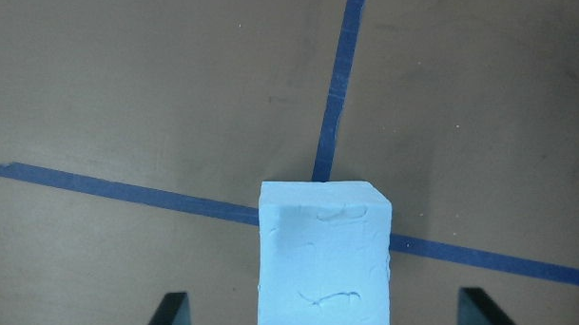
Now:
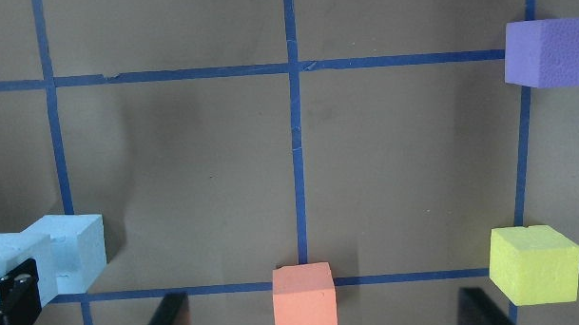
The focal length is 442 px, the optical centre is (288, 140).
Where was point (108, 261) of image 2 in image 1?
out of view
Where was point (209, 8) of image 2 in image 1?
[197, 95]
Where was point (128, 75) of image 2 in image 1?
[29, 169]
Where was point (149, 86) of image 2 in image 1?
[59, 197]
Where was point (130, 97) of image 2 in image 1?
[22, 206]
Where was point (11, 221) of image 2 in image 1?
out of view
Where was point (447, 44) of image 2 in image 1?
[573, 253]
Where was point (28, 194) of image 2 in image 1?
out of view
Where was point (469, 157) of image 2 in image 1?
out of view
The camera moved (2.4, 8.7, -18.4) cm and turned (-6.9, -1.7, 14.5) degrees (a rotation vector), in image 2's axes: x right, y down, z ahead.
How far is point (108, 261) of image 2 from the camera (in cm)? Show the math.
Match in image 1: out of view, so can't triangulate
Depth: about 48.2 cm
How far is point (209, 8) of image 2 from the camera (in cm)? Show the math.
Match in image 1: (197, 95)
Lens distortion: small
Corrected for the turn = (197, 95) rotated by (6.9, 1.7, -14.5) degrees = (194, 64)
Disparity in y = 64 - 8 = 56 px
Pixels from centre = 64 - 140 = -76 px
Depth = (focal length * move down - pixels from centre * move ahead) / disparity = (442 * 8.7 - (-76) * (-18.4)) / 56 = (3845.4 - 1398.4) / 56 = 2447 / 56 = 43.7 cm
